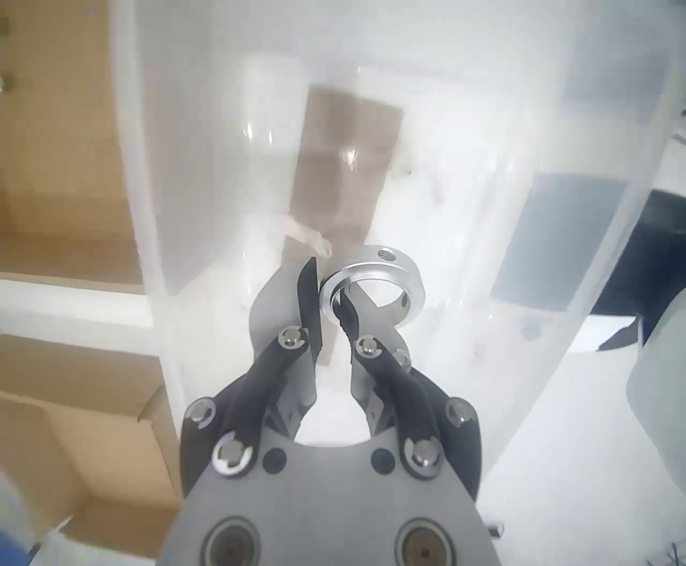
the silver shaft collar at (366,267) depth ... 12 cm
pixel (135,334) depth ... 23 cm
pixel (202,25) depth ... 14 cm
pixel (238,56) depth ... 15 cm
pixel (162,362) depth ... 24 cm
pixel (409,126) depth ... 16 cm
